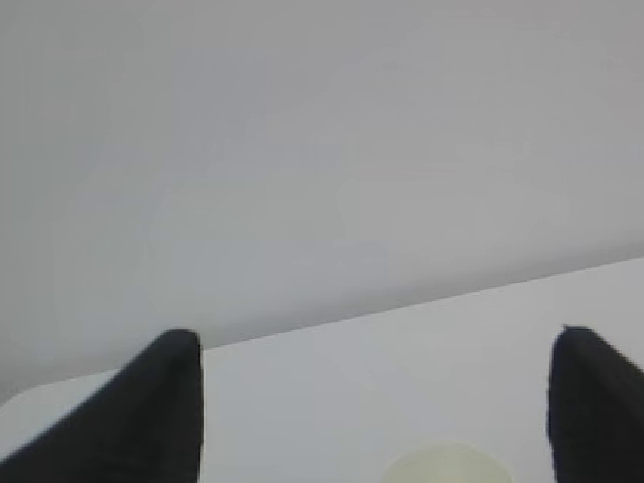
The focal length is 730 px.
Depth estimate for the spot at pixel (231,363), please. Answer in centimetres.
approximately 56.1 centimetres
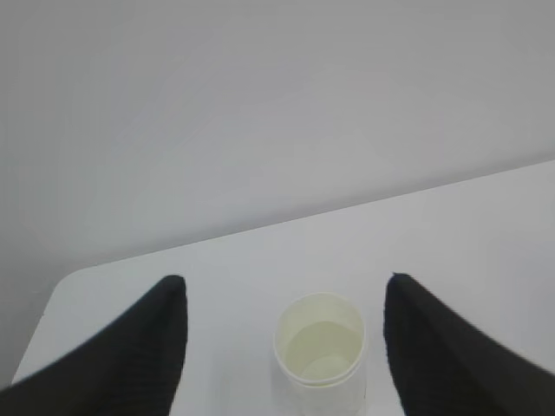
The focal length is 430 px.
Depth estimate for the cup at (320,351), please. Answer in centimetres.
approximately 35.0 centimetres
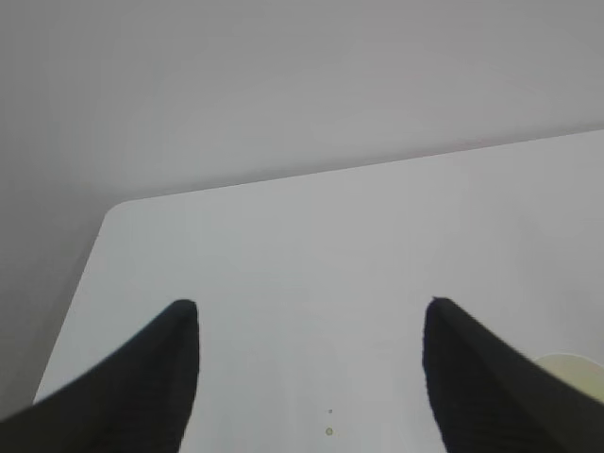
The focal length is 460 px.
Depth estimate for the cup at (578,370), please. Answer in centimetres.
approximately 33.6 centimetres
